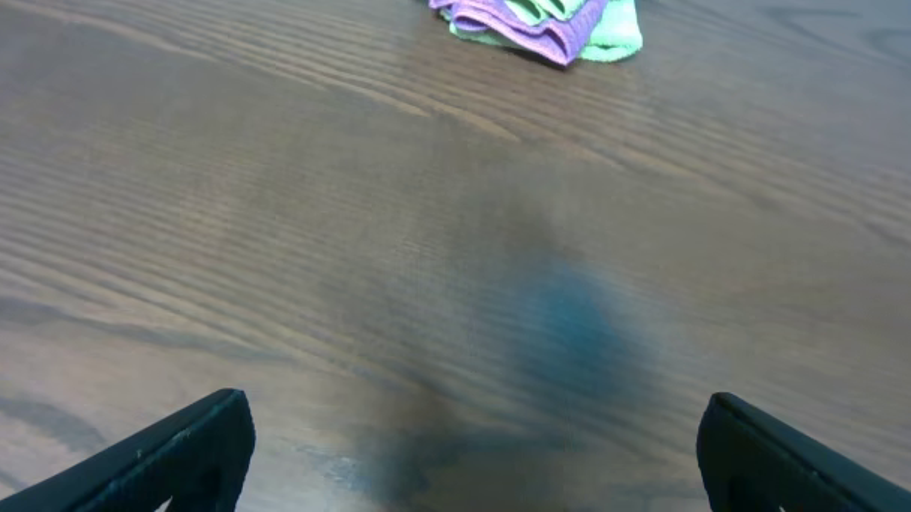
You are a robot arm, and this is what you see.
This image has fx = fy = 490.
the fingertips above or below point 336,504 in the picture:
Above
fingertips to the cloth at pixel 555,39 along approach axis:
30.6 centimetres
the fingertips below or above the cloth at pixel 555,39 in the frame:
Below
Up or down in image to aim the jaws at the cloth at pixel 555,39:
Up
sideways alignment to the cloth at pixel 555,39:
5.9 centimetres right
